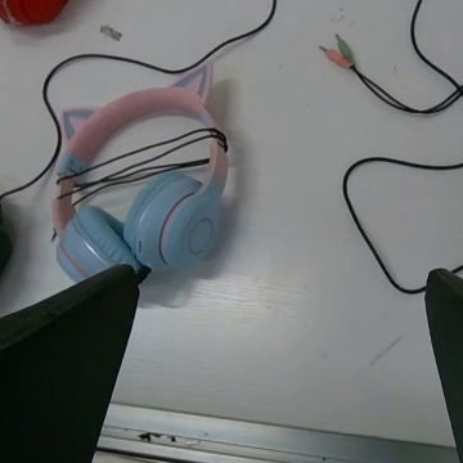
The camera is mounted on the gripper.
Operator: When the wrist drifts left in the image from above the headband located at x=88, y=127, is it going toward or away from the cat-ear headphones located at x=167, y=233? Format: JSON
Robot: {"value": "away from"}
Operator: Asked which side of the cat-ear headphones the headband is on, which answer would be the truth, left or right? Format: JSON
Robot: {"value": "left"}
